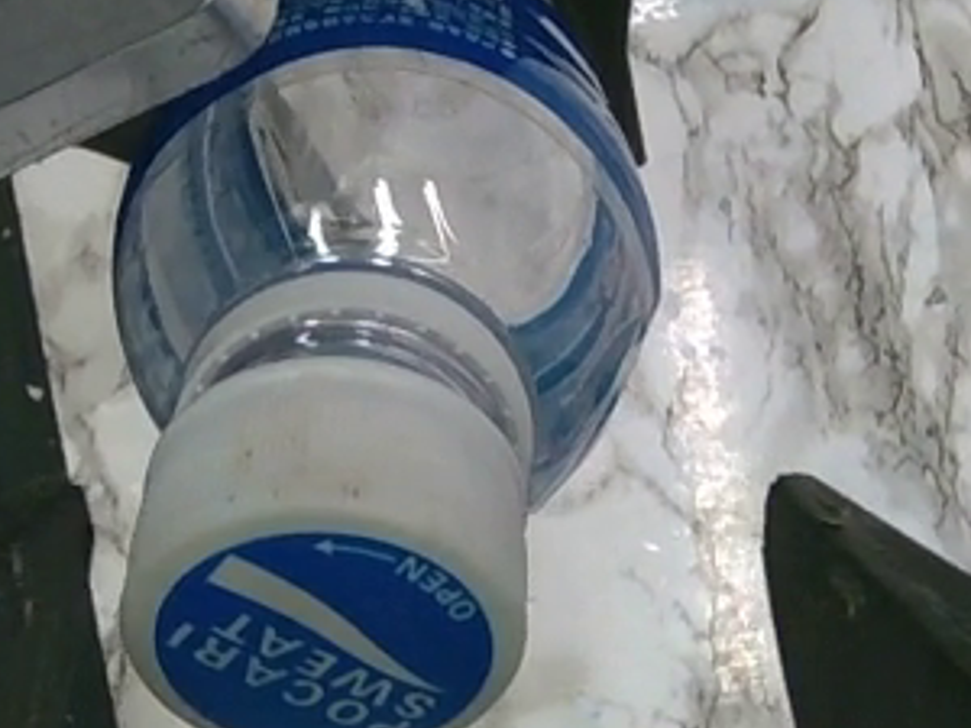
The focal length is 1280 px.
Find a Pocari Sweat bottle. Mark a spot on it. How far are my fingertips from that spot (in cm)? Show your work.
Where the fingertips would meet: pixel (422, 505), depth ≈ 14.9 cm
Pocari Sweat bottle: pixel (390, 250), depth ≈ 11.4 cm
Ahead = object depth − fingertip depth = 11.4 − 14.9 = -3.5 cm
Right of the fingertips ≈ -0.1 cm
Down from the fingertips ≈ -2.7 cm
Distance = √(ahead² + right² + down²) = √((-3.5)² + (-0.1)² + (-2.7)²) = 4.4 cm
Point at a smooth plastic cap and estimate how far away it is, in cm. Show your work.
Pixel: (325, 558)
Edges: (131, 559), (525, 559)
Size in pixels = 525 − 131 = 394 px
Actual size ≈ 2.7 cm
Distance from the camera = focal length × actual size ÷ size in pixels = 1280 × 2.7 ÷ 394 = 8.8 cm
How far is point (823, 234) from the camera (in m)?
0.383
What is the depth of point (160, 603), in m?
0.087
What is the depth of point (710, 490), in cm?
39.7
